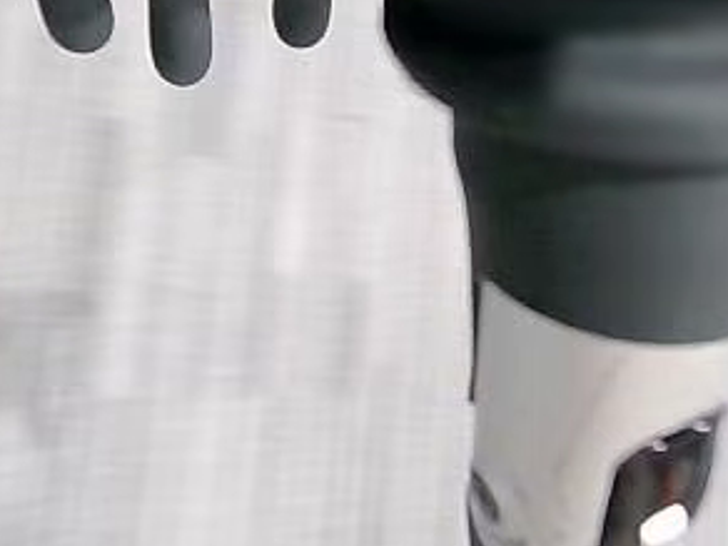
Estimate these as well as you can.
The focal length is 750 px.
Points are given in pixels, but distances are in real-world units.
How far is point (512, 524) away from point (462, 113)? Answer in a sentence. The real-world distance between point (512, 524) and point (462, 113) is approximately 56 millimeters.
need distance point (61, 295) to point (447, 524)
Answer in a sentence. Measured in 3D, the distance from point (61, 295) to point (447, 524) is 544 millimeters.
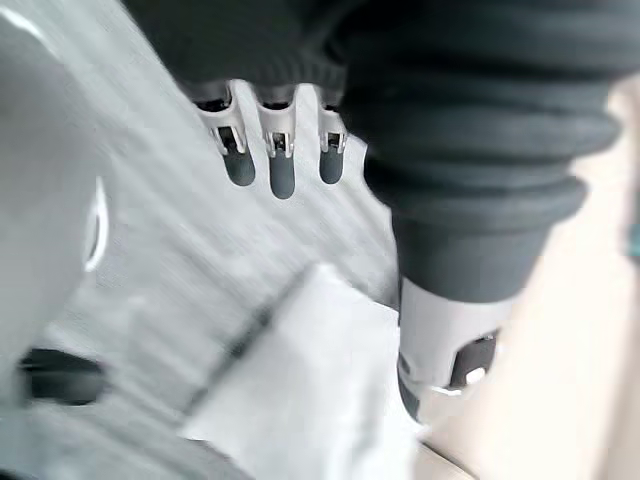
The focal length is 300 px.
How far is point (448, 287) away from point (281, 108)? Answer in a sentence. The real-world distance between point (448, 287) and point (281, 108) is approximately 104 millimeters.
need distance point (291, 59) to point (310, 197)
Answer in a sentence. Measured in 3D, the distance from point (291, 59) to point (310, 197) is 621 millimeters.
